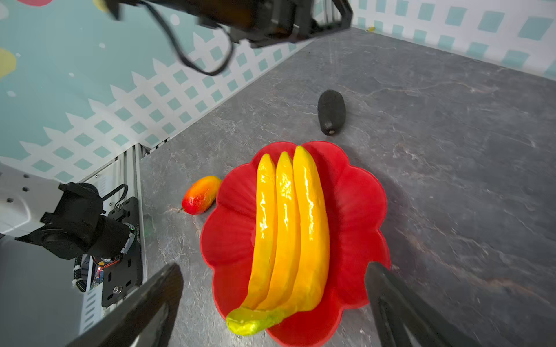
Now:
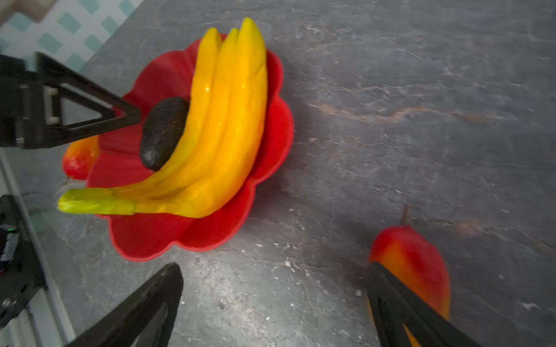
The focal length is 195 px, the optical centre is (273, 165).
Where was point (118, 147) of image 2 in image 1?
[226, 203]
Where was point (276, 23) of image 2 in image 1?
[375, 135]
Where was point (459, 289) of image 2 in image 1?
out of view
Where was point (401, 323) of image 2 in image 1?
on the gripper
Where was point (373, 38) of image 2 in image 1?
[476, 187]
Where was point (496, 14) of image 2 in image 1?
out of view
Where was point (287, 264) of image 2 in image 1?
out of view
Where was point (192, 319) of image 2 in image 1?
out of view
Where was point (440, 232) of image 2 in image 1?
out of view
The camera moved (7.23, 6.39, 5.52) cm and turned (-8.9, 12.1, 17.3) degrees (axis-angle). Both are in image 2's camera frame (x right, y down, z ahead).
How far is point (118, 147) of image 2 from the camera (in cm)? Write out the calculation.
Same point in image 1: (226, 203)
Lens distortion: small
Without the rotation = (226, 203) rotated by (8.9, -12.1, -17.3) degrees = (192, 193)
Disparity in x = 192 - 118 = 74 px
Pixels from centre = 192 - 273 = -81 px
Depth = (focal length × move right - pixels from centre × move ahead) / disparity = (195 × 7.23 - (-81) × 5.52) / 74 = (1409.85 - (-447.12)) / 74 = 1856.97 / 74 = 25.1 cm
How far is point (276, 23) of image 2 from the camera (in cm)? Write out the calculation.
Same point in image 1: (375, 135)
Lens distortion: small, but non-square pixels can throw off triangulation
Depth by eye ≈ 30.7 cm
